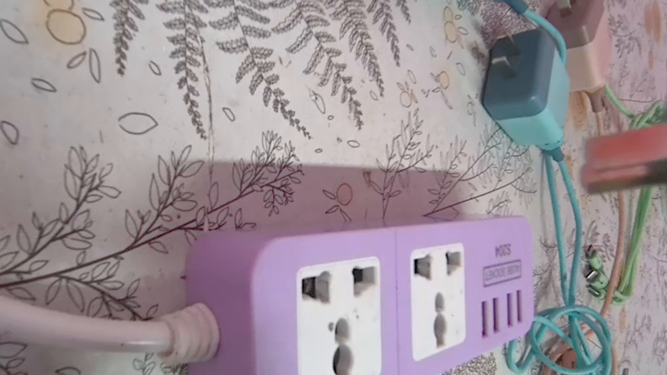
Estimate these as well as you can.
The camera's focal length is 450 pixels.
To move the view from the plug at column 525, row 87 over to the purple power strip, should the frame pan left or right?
left

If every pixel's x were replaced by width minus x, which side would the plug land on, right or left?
left

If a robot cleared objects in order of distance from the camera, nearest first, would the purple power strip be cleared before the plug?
yes

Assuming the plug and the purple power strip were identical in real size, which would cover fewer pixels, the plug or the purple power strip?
the plug

